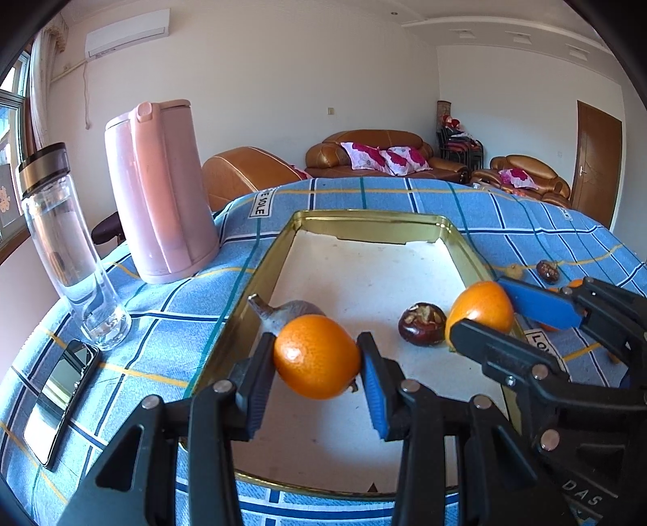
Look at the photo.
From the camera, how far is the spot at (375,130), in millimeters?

about 2601 millimeters

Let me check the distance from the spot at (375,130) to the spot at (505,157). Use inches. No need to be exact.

about 83 inches

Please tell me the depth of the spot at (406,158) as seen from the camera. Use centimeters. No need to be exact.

about 247 centimeters

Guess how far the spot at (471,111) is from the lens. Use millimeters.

about 2831 millimeters

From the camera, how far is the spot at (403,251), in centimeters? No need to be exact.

about 29 centimeters

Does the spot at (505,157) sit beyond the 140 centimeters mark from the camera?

yes

